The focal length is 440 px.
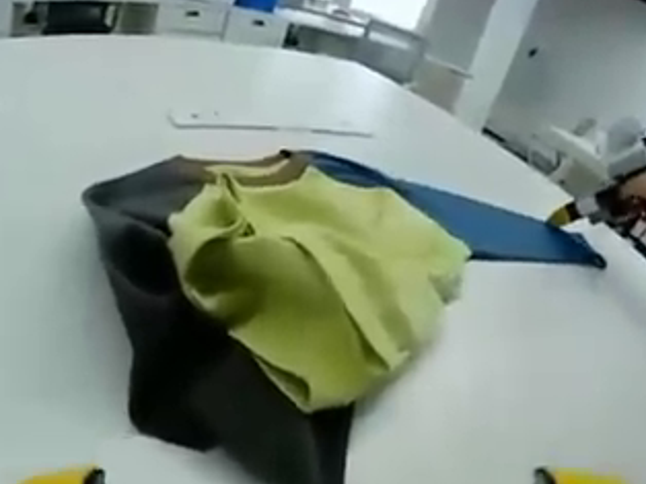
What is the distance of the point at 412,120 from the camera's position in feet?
2.664

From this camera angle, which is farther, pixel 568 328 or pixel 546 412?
pixel 568 328

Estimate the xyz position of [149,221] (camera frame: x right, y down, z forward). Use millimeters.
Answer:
(-119, -16, 281)

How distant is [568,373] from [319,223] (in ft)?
0.764

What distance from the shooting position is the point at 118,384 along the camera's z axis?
7.24 inches

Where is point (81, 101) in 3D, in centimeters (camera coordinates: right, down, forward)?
(-29.5, -18.1, 45.8)

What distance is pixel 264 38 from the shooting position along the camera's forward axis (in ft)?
7.830

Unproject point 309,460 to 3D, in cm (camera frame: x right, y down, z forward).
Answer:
(-0.6, 9.5, 17.2)

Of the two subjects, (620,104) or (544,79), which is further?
(544,79)

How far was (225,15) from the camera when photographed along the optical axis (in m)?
2.179

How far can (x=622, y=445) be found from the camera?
0.244 m

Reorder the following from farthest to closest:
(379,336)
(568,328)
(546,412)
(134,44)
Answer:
(134,44) → (568,328) → (546,412) → (379,336)

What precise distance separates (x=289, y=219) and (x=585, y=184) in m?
2.431

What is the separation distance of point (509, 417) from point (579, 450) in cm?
6.3

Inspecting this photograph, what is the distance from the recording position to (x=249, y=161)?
0.418m

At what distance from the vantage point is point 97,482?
9.0 cm

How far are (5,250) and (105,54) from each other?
1.991ft

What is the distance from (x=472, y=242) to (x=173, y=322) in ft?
1.066

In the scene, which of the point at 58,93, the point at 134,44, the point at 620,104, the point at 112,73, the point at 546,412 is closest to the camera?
the point at 546,412

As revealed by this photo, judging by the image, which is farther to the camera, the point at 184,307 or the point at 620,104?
the point at 620,104

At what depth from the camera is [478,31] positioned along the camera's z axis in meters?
3.872

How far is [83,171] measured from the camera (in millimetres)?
330

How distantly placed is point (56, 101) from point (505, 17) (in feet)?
15.148
